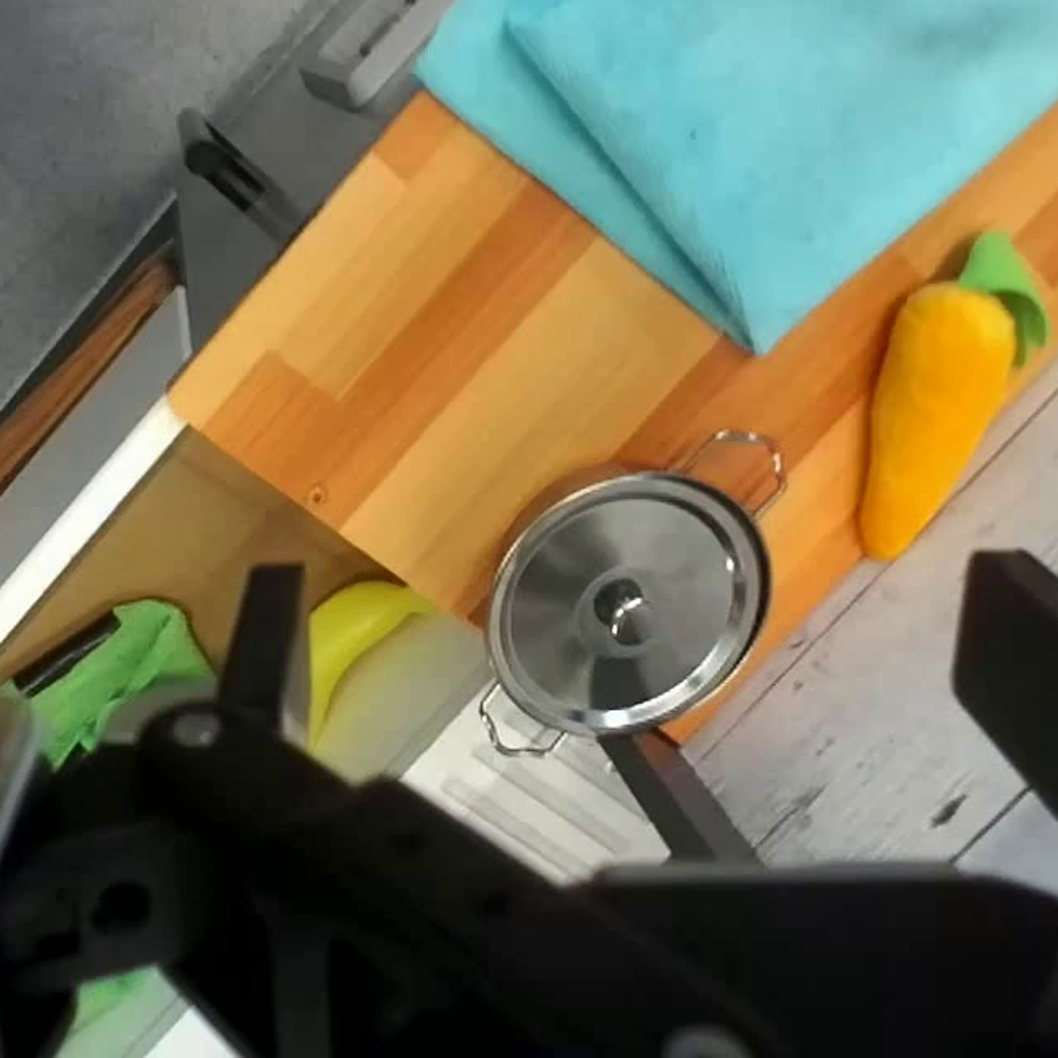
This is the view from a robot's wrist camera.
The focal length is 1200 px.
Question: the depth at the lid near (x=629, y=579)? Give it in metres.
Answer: 0.420

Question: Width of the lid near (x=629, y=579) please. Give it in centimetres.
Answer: 9.9

